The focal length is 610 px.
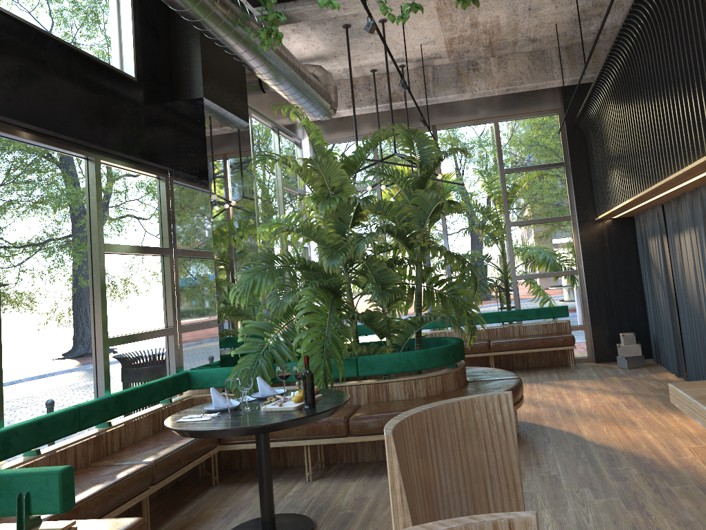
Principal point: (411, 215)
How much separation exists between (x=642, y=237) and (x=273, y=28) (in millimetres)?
5734

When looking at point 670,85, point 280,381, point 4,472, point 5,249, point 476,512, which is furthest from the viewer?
point 280,381

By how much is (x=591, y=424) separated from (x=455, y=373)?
1.35 m

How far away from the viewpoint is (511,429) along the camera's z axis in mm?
1556

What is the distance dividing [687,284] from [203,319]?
4870 mm

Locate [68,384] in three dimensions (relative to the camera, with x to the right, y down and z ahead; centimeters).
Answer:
(-230, 113, 412)

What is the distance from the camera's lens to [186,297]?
17.9 ft

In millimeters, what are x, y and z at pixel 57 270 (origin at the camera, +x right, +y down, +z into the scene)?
(-2389, 370, 4134)

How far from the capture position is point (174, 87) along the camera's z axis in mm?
5657

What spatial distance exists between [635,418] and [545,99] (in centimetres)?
522

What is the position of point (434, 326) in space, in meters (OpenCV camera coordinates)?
(0.34, 1.65, 9.15)

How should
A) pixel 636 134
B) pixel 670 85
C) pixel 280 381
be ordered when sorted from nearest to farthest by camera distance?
pixel 670 85 → pixel 280 381 → pixel 636 134

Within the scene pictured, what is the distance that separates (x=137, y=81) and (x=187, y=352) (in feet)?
7.76

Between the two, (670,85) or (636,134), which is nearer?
(670,85)

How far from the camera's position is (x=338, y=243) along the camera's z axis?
19.1 feet

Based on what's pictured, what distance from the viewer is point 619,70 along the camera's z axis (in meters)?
6.34

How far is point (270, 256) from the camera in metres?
5.74

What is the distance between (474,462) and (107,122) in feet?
13.7

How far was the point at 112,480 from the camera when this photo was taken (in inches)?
137

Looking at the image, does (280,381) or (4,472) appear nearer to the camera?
(4,472)

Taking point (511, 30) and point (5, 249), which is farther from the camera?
point (511, 30)

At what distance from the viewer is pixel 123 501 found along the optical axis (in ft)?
11.4

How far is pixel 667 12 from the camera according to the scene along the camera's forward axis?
4639 mm
